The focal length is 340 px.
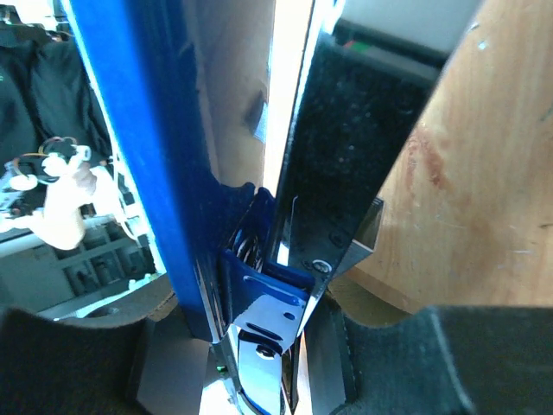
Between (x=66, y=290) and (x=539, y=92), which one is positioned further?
(x=66, y=290)

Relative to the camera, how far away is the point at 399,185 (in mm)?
94

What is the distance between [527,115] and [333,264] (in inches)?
1.85

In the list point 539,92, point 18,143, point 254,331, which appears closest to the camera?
point 539,92

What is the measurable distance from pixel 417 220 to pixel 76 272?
6.676 metres

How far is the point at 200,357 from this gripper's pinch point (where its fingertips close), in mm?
53

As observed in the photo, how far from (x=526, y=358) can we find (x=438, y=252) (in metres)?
0.063

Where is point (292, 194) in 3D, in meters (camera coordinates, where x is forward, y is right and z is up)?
(0.063, 0.003, 0.002)

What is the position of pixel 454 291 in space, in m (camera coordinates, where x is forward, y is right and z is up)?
(0.090, 0.049, -0.023)

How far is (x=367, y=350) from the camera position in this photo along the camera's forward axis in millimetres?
47

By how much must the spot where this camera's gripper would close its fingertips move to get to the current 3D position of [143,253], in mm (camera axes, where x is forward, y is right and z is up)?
(6474, -2580, -937)

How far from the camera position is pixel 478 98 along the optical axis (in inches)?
2.69

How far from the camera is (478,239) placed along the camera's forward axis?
0.259ft

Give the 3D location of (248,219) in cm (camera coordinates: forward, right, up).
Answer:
(9.3, -0.7, -0.4)

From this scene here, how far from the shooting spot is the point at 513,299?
0.076 metres

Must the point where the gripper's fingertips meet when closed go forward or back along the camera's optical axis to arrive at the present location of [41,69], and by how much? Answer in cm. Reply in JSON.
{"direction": "forward", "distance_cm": 77.5}

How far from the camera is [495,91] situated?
65mm

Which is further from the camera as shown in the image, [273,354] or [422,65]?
[273,354]

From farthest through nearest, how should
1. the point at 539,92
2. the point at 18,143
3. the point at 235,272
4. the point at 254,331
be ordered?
the point at 18,143, the point at 254,331, the point at 235,272, the point at 539,92

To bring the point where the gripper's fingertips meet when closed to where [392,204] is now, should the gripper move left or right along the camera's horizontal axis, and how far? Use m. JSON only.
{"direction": "right", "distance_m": 0.041}

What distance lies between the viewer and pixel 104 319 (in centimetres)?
6.5

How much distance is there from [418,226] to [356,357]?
5.4 centimetres

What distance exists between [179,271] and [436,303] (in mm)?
74

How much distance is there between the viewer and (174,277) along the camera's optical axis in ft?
0.236

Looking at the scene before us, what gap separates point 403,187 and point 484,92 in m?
0.032

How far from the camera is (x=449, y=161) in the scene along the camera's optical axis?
0.079 m

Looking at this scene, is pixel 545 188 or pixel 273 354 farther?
pixel 273 354
